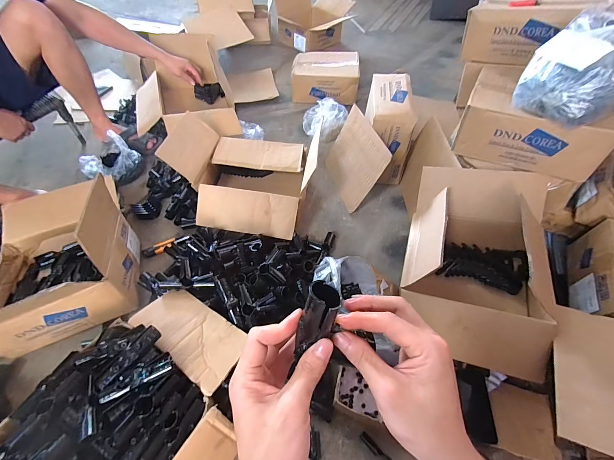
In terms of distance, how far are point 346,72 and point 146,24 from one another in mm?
1128

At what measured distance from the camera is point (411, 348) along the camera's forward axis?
9.34 inches

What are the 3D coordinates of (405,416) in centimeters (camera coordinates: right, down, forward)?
(7.6, 14.4, 22.3)

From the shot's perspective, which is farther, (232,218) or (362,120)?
(362,120)

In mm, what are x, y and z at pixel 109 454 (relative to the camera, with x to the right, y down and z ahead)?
(-335, 381, 492)

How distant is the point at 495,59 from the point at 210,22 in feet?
4.929

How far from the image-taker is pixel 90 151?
4.312ft

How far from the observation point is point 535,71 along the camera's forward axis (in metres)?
0.668

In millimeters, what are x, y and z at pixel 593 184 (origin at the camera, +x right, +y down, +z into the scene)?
(774, -122, 782)

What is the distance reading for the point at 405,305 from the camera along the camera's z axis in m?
0.271

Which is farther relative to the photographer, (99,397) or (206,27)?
(206,27)

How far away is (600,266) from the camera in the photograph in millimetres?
693

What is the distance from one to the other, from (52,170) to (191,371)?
3.827 ft

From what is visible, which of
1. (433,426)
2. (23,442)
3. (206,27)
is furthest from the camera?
(206,27)

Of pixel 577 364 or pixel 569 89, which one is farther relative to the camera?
pixel 569 89

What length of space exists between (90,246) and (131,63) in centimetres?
151.5

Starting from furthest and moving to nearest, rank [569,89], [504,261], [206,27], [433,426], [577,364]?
[206,27], [504,261], [569,89], [577,364], [433,426]

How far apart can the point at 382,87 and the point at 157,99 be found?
0.893 metres

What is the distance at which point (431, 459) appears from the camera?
0.722ft

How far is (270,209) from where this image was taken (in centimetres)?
90.1

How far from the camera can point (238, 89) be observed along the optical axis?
1541mm

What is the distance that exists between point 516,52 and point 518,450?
1.038m

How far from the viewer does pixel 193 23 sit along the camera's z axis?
163.8cm
